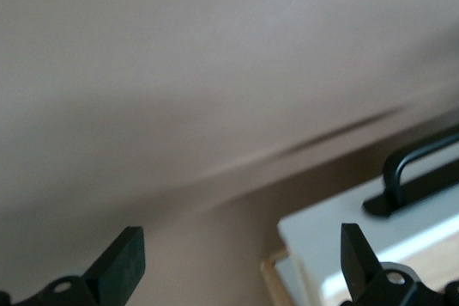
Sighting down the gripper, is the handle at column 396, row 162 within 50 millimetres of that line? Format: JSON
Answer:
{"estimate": false}
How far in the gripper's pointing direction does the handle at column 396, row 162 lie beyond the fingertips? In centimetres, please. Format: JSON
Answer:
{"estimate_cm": 6.8}
